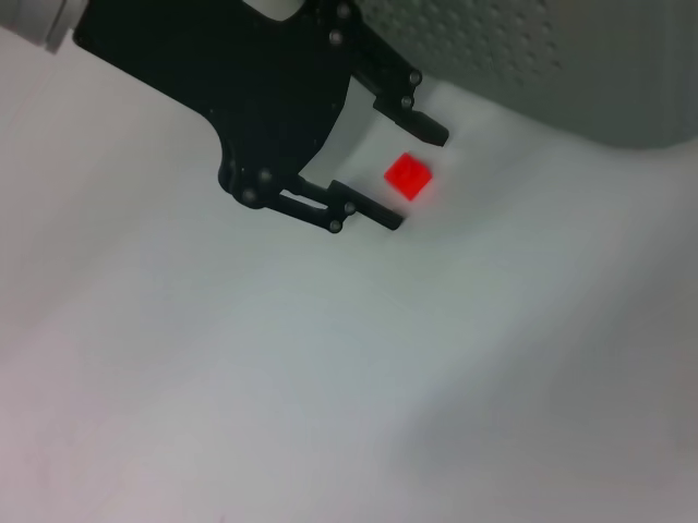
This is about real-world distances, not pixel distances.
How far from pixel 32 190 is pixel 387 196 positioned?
25.0 centimetres

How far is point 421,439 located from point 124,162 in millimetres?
251

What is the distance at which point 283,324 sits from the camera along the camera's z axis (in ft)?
1.026

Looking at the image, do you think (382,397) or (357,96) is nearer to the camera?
(382,397)

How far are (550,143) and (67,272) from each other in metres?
0.276

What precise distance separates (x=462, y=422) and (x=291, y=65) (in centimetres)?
14.9

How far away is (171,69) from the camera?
0.196 metres

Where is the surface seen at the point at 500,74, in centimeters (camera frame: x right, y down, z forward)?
(5.8, -7.7, 26.8)

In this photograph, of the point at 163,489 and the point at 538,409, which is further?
the point at 163,489

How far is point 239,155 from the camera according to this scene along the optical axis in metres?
0.224

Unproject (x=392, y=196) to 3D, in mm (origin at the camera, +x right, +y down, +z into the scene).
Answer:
(17, -32, 313)

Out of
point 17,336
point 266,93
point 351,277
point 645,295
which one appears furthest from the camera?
point 17,336

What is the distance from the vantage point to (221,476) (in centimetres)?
29.7

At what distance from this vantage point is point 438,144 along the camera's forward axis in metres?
0.308

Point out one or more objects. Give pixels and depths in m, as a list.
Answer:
- block [409, 175]: 0.303 m

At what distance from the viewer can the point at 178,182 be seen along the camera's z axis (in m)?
0.376

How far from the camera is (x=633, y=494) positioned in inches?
8.99

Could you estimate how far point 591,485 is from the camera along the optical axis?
23.5 centimetres
